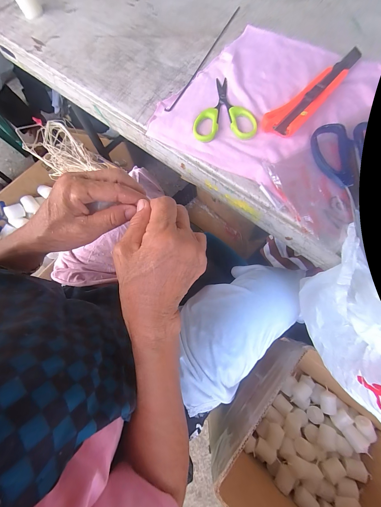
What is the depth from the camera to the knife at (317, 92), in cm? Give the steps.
Edges: (262, 130), (361, 55)
True size across the view ≈ 15.8 cm
Apparent size = sqrt((361 - 262)^2 + (130 - 55)^2) = 124 px
Focal length ≈ 210 px
Depth = focal length * true size / apparent size = 210 * 15.8 / 124 = 26.8 cm
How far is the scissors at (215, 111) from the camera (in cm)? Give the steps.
Edges: (192, 125), (258, 125)
True size across the view ≈ 8.5 cm
Apparent size = 258 - 192 = 66 px
Depth = focal length * true size / apparent size = 210 * 8.5 / 66 = 27.0 cm
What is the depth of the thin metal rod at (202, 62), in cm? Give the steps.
Edges: (239, 10), (166, 111)
True size across the view ≈ 18.8 cm
Apparent size = sqrt((239 - 166)^2 + (111 - 10)^2) = 125 px
Depth = focal length * true size / apparent size = 210 * 18.8 / 125 = 31.6 cm
